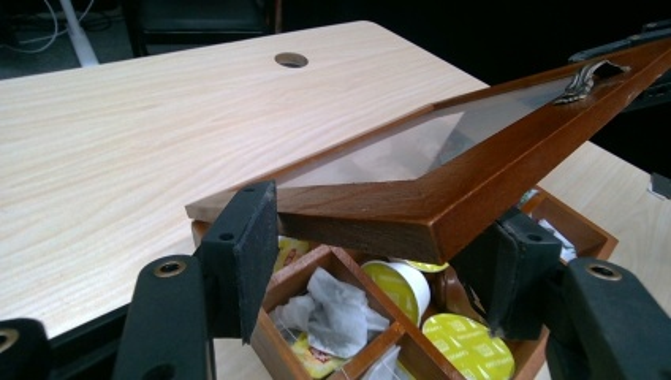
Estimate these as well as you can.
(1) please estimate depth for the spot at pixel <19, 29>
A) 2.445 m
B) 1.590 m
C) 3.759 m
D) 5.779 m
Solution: B
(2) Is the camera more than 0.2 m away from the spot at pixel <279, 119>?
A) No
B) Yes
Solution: B
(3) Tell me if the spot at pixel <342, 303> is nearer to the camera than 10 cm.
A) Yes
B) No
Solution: B
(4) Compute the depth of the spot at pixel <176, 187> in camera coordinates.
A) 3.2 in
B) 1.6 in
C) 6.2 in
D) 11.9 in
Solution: D
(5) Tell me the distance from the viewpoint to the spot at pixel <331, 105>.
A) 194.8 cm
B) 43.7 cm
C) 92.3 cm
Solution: B
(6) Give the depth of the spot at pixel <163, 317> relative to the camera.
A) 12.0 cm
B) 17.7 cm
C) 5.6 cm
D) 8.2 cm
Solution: C
